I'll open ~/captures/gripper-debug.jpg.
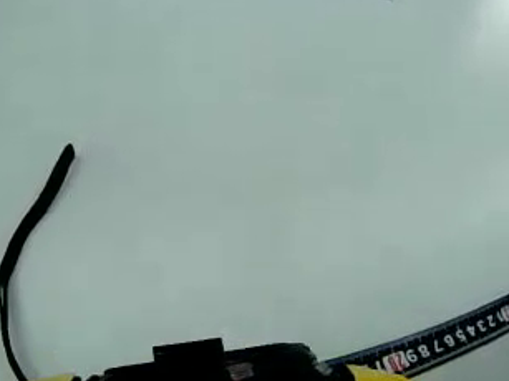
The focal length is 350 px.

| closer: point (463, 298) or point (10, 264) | Point (10, 264) |
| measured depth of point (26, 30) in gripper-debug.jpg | 26 centimeters |
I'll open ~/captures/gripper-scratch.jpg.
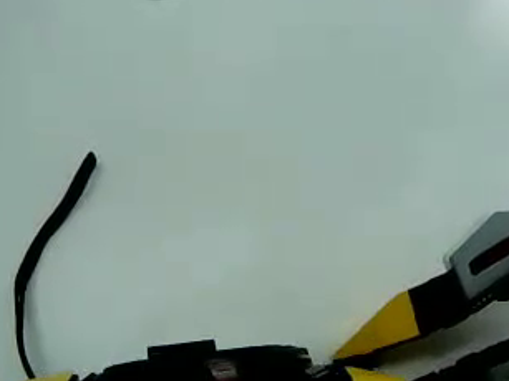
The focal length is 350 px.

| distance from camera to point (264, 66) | 26 centimeters |
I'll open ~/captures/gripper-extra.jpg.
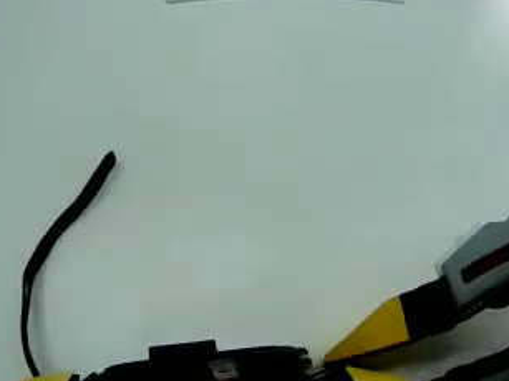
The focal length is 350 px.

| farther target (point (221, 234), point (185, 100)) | Point (185, 100) |
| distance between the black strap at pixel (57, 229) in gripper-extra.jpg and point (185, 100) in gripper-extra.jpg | 12 centimeters |
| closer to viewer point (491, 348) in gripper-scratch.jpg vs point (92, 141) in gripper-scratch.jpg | Point (491, 348) in gripper-scratch.jpg |
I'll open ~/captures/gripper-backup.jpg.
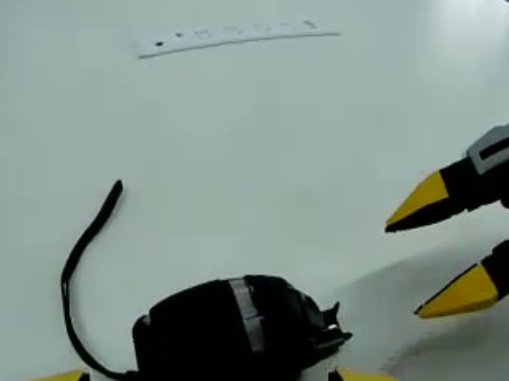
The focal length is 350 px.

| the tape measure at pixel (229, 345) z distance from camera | 13 centimeters |
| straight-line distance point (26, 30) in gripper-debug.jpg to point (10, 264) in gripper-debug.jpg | 23 centimeters |
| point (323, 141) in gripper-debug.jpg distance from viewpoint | 24 centimeters |
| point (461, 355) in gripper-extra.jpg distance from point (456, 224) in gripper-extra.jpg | 9 centimeters |
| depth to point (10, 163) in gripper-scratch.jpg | 20 centimeters |
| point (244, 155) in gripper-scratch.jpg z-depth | 21 centimeters |
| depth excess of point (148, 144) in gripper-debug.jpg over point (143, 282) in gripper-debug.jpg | 4 centimeters |
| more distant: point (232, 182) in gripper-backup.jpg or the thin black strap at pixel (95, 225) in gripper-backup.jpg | Point (232, 182) in gripper-backup.jpg |
